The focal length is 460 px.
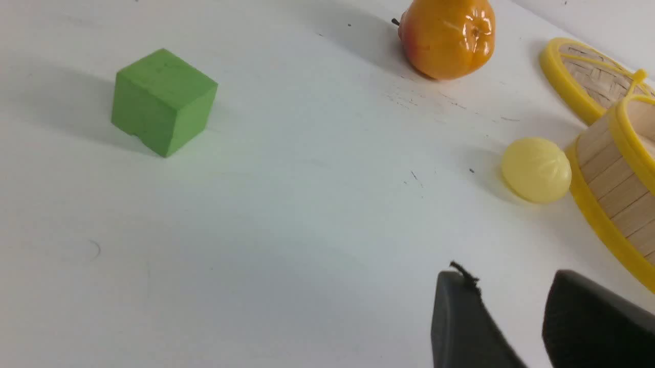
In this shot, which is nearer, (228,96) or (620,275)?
(228,96)

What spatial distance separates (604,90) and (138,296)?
564mm

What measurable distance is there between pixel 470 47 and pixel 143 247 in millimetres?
307

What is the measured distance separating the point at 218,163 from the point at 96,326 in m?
0.105

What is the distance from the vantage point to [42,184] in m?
0.199

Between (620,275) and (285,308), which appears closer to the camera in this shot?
(285,308)

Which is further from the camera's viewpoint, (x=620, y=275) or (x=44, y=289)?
(x=620, y=275)

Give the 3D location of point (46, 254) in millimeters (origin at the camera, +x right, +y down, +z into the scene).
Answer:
(-111, 25, 182)

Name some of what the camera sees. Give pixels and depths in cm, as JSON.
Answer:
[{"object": "basket wall", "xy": [609, 184], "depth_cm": 37.6}]

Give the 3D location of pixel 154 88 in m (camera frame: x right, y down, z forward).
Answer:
(-0.082, -0.047, 0.215)

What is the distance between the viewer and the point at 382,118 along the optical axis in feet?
1.150

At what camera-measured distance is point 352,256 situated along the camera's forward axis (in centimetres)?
25.0

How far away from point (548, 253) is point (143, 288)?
0.896ft

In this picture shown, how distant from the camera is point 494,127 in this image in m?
0.423

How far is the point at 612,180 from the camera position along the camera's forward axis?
0.374 metres

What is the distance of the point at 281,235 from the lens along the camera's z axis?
0.238 m

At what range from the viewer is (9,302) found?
16.6cm

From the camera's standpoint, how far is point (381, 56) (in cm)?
41.5
